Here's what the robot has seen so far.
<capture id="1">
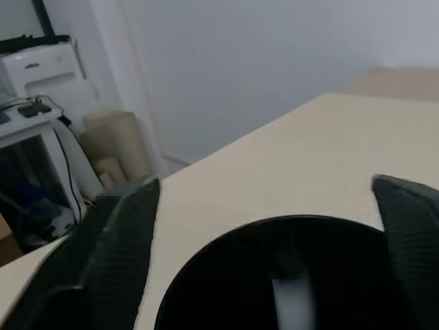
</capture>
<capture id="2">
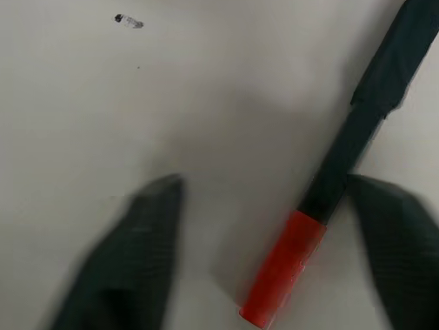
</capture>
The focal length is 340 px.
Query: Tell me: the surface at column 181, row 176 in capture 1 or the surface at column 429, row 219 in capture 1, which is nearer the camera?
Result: The surface at column 429, row 219 in capture 1 sits closer.
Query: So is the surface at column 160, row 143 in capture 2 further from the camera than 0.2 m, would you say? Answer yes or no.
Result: No.
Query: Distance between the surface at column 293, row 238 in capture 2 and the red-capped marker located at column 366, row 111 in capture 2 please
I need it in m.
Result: Roughly 0.043 m in a straight line.
